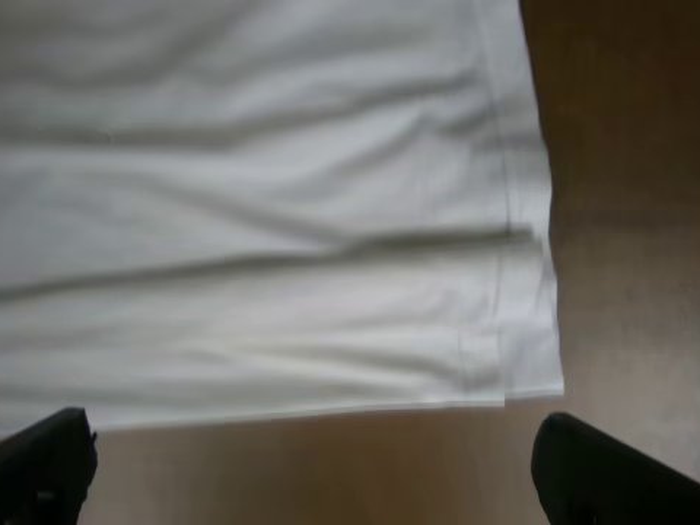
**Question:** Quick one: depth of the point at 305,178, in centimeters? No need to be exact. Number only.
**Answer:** 26

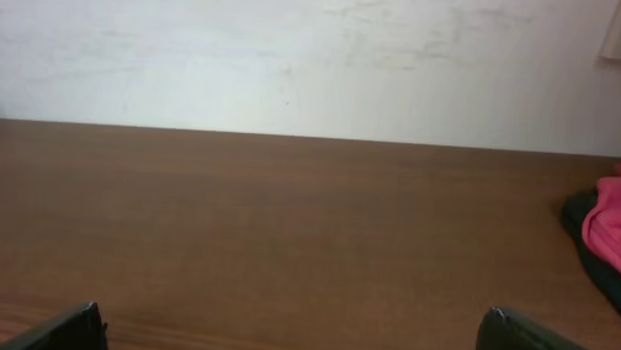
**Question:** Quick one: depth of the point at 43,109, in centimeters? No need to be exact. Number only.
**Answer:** 64

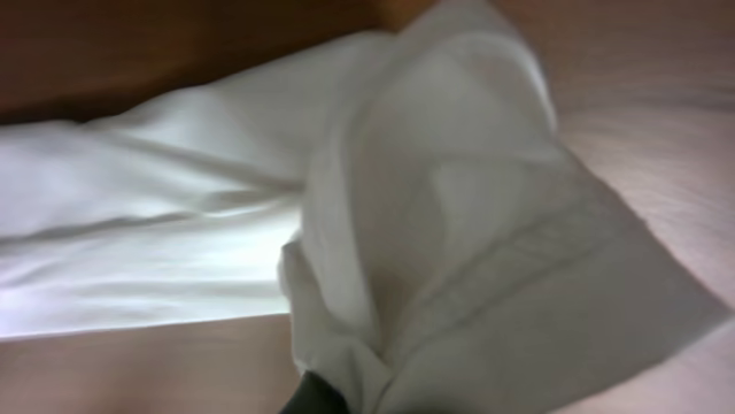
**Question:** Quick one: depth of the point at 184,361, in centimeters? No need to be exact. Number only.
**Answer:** 29

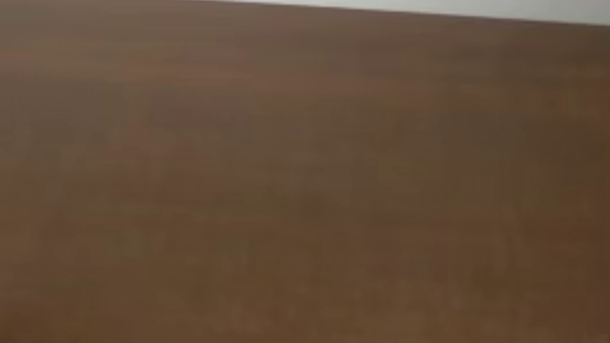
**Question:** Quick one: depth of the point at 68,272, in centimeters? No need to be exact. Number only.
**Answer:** 35

